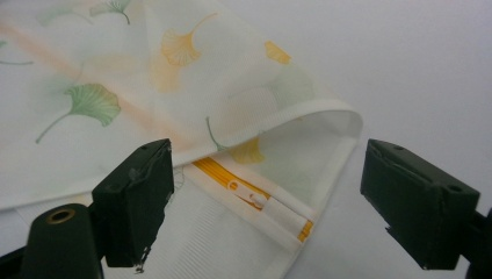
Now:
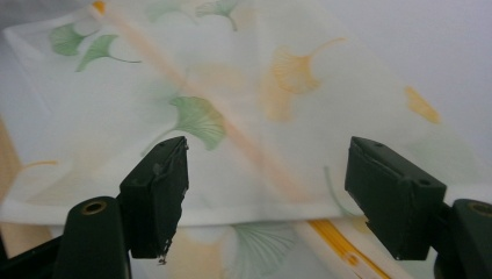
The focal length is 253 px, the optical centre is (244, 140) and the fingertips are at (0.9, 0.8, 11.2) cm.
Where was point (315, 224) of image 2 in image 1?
[199, 164]
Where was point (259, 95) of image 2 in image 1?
[150, 73]
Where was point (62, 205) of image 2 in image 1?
out of view
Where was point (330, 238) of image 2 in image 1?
[214, 173]
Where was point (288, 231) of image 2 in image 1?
[178, 175]
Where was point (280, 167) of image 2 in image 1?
[168, 126]
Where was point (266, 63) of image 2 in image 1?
[156, 46]
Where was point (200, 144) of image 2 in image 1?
[96, 123]
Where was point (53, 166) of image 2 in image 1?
out of view
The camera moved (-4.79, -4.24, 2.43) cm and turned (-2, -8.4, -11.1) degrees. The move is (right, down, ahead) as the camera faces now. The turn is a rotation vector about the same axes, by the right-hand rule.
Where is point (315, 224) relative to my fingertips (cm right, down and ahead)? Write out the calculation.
Same point in image 1: (199, 164)
Lens distortion: small
Without the rotation = (199, 164) rotated by (2, 8.4, 11.1) degrees = (234, 149)
Shift in x = 234 - 315 = -81 px
Pixels from centre = 234 - 244 = -10 px
Depth = (focal length × move right - pixels from centre × move ahead) / shift = (253 × (-4.79) - (-10) × 2.43) / (-81) = (-1211.87 - (-24.3)) / (-81) = -1187.57 / (-81) = 14.7 cm
Right of the camera = (x - centre x) × depth / focal length = (315 - 244) × 14.7 / 253 = 4.1 cm
Down from the camera = (y - centre y) × depth / focal length = (224 - 140) × 14.7 / 253 = 4.9 cm
From the fingertips = (right, down, depth) - fingertips = (4.1, 4.9, 14.7) - (0.9, 0.8, 11.2) = (3.2, 4.1, 3.5) cm
Between the fingers? no
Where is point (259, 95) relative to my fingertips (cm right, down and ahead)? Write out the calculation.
Same point in image 1: (150, 73)
Lens distortion: small
Without the rotation = (150, 73) rotated by (2, 8.4, 11.1) degrees = (204, 53)
Shift in x = 204 - 259 = -55 px
Pixels from centre = 204 - 244 = -40 px
Depth = (focal length × move right - pixels from centre × move ahead) / shift = (253 × (-4.79) - (-40) × 2.43) / (-55) = (-1211.87 - (-97.2)) / (-55) = -1114.67 / (-55) = 20.3 cm
Right of the camera = (x - centre x) × depth / focal length = (259 - 244) × 20.3 / 253 = 1.2 cm
Down from the camera = (y - centre y) × depth / focal length = (95 - 140) × 20.3 / 253 = -3.6 cm
From the fingertips = (right, down, depth) - fingertips = (1.2, -3.6, 20.3) - (0.9, 0.8, 11.2) = (0.3, -4.4, 9.1) cm
Between the fingers? no
